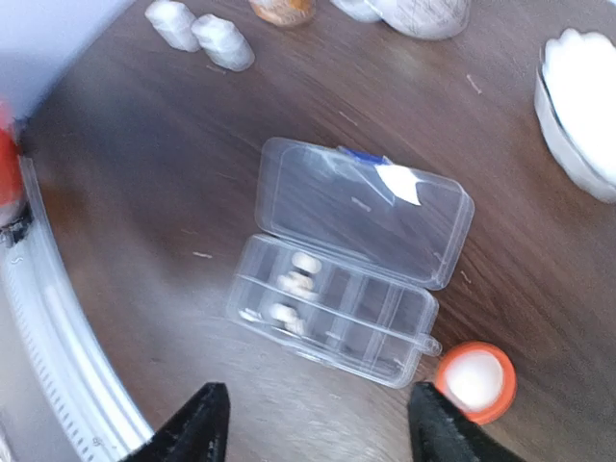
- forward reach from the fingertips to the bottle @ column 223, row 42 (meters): 0.254
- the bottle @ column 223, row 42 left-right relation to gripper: left
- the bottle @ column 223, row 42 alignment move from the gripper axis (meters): 0.087 to the left, 0.141 up
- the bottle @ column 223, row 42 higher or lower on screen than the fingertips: higher
